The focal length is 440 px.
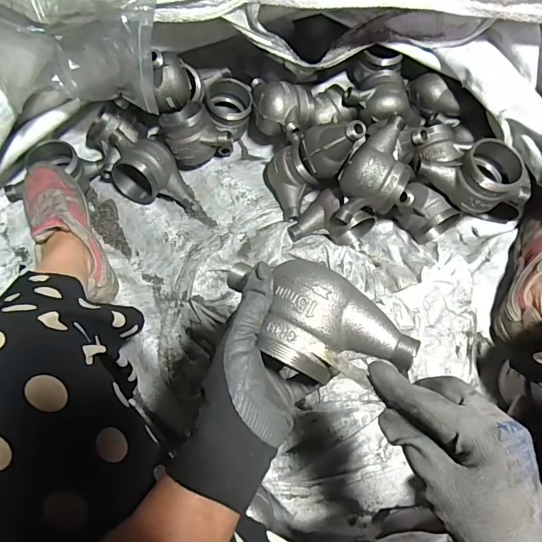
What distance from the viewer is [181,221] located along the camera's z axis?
0.750m

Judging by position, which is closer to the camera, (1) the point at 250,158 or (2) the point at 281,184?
(2) the point at 281,184

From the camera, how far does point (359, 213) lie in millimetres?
681

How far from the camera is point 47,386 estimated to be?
11.16 inches

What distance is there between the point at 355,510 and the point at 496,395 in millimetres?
251

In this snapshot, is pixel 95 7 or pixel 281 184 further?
pixel 281 184

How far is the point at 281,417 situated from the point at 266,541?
16.2 cm

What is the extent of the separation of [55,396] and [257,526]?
0.759ft

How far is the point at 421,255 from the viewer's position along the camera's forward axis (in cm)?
67.6

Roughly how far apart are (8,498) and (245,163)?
63.4 centimetres

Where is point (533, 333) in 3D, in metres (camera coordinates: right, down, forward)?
(0.355, 0.085, 0.600)

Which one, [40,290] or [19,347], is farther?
[40,290]

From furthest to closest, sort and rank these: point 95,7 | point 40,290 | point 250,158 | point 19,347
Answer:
point 250,158 > point 95,7 > point 40,290 > point 19,347

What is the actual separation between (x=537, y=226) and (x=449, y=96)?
0.839 feet

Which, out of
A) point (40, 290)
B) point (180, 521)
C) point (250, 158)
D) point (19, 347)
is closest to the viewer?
point (180, 521)

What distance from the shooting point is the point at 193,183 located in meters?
0.793

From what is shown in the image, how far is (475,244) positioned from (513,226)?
76 mm

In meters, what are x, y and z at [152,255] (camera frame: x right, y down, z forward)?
(-0.200, -0.026, 0.746)

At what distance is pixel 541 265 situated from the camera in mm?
610

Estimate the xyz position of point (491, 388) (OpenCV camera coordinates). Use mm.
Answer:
(312, 166, 628)

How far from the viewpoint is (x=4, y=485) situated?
0.870ft

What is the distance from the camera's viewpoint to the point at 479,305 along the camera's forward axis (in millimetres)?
678

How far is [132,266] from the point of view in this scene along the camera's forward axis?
2.471ft
